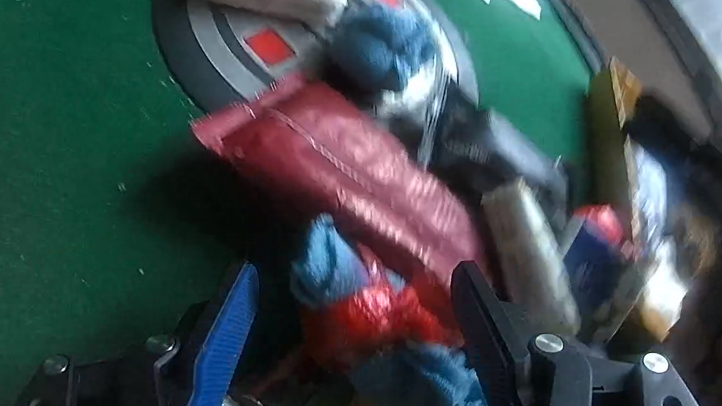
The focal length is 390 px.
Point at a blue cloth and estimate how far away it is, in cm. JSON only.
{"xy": [381, 45], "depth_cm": 19.7}
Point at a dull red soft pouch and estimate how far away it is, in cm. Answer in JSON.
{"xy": [300, 141], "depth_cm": 14.9}
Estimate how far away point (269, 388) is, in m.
0.112
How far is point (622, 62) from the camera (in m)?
0.947
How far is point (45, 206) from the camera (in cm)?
11.4
